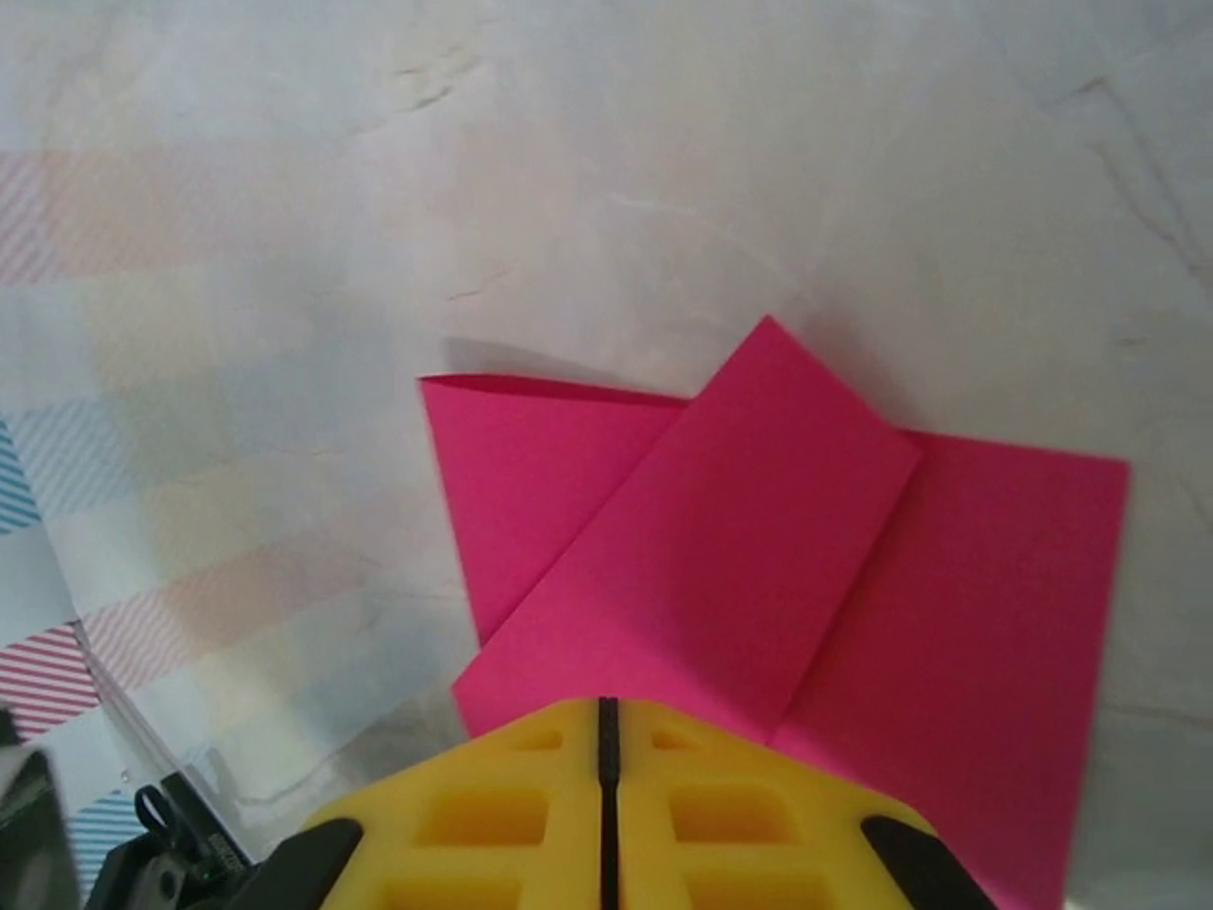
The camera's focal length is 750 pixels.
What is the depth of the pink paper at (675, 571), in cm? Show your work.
Physical size ≈ 3.3 cm
Edges: (601, 509), (800, 676)
Apparent size = √((800 - 601)² + (676 - 509)²) = 260 px
Distance = focal length · physical size / apparent size = 750 · 3.3 / 260 = 9.5 cm
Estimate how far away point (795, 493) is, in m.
0.081
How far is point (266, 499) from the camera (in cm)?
19.9
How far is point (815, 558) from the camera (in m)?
0.082
